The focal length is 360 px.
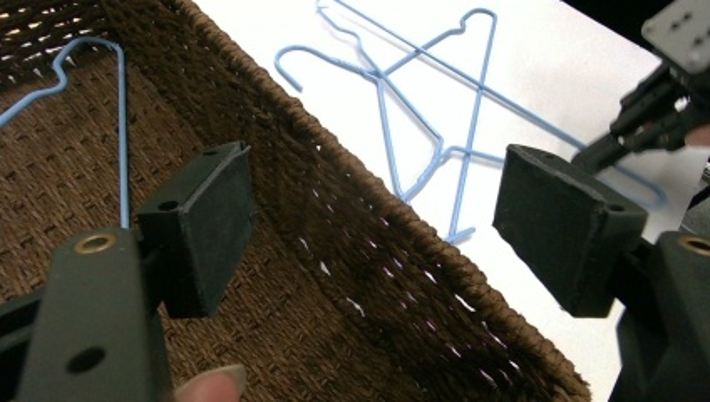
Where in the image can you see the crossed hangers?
(436,143)

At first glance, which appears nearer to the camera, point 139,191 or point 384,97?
point 139,191

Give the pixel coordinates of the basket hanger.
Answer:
(123, 126)

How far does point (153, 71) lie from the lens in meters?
0.274

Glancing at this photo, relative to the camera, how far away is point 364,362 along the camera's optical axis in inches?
8.24

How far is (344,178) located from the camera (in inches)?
5.73

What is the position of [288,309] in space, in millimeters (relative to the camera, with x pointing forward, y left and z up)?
(216, 38, -65)

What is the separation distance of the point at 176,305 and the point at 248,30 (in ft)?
1.103

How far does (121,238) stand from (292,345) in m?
0.155

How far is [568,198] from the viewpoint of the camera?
0.084m

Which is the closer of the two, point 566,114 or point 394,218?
point 394,218

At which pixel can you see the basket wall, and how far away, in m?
(360, 233), 0.161 m

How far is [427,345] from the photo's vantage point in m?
0.169

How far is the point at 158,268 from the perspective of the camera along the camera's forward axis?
0.241ft

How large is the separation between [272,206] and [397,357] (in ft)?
0.396

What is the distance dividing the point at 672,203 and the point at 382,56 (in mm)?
311

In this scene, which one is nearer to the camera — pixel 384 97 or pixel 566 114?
pixel 384 97

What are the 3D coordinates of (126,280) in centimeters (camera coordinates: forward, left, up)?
(6.1, 3.8, -1.4)

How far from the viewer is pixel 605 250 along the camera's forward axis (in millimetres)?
77

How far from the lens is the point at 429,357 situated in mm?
175
